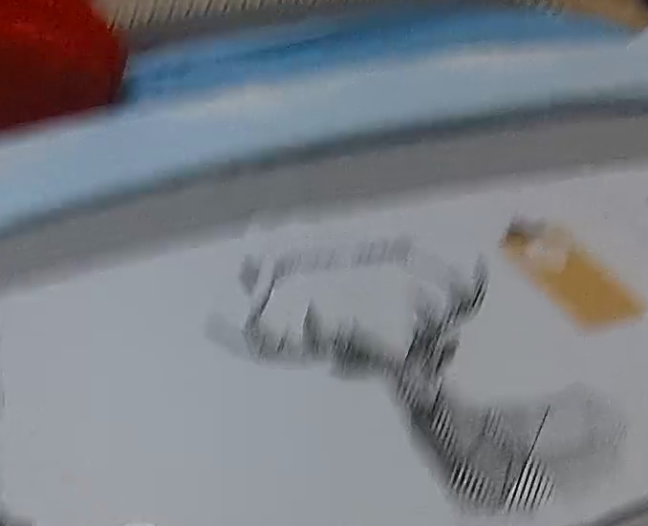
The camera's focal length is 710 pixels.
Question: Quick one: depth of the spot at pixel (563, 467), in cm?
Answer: 33.5

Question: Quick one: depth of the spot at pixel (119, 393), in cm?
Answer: 38.4

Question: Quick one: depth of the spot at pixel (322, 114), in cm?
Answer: 68.9

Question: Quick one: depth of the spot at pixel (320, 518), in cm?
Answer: 30.8

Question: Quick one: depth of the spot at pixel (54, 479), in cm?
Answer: 32.8

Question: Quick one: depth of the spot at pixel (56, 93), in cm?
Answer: 73.0

